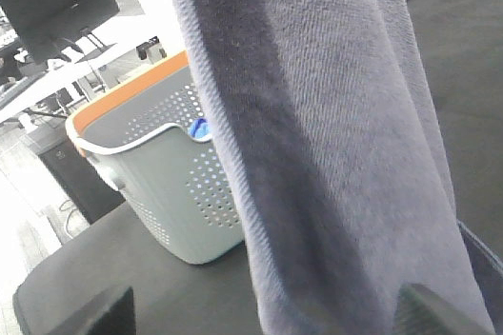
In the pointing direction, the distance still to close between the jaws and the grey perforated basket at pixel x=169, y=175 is 401mm.
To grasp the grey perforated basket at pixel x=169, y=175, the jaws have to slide left.
